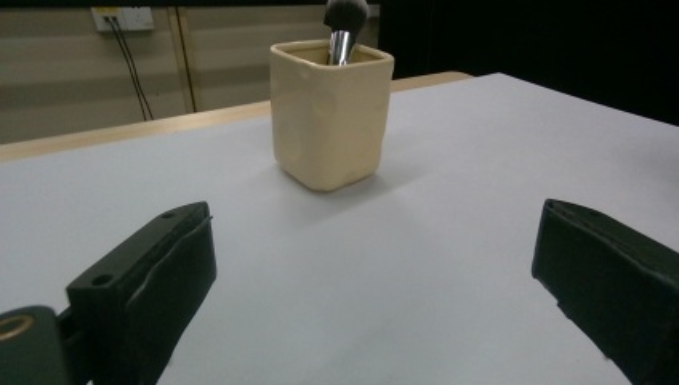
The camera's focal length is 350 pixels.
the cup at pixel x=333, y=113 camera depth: 10in
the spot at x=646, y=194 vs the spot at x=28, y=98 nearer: The spot at x=646, y=194
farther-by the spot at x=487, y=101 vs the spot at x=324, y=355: 14in
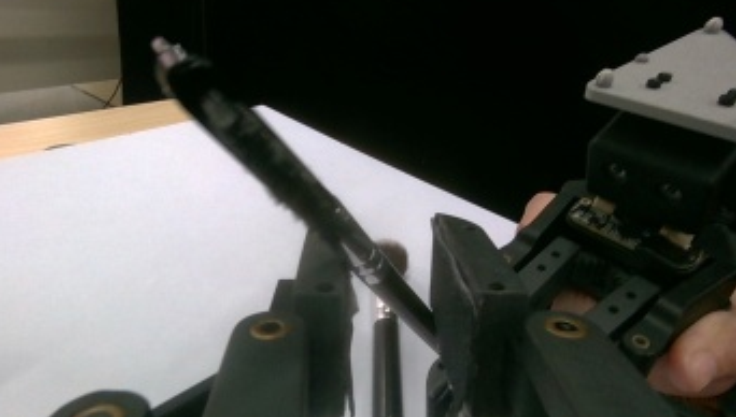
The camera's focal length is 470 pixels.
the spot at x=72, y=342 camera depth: 9in
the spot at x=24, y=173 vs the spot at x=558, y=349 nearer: The spot at x=558, y=349
